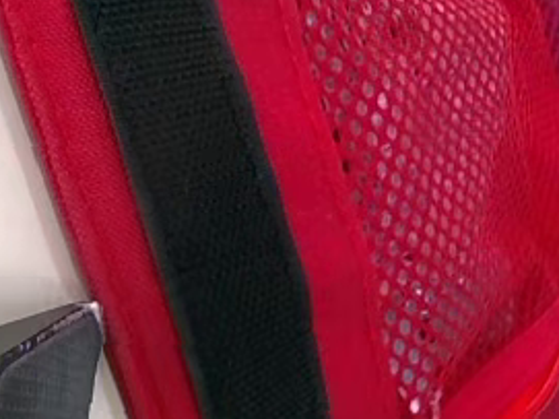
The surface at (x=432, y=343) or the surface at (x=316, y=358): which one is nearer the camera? the surface at (x=316, y=358)
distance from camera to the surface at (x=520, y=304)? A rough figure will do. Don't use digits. eighteen centimetres
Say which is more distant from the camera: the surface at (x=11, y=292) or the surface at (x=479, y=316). the surface at (x=479, y=316)
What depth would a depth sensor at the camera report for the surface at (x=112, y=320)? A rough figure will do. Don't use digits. ten centimetres
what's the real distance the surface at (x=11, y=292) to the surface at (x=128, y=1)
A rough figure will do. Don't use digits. four centimetres
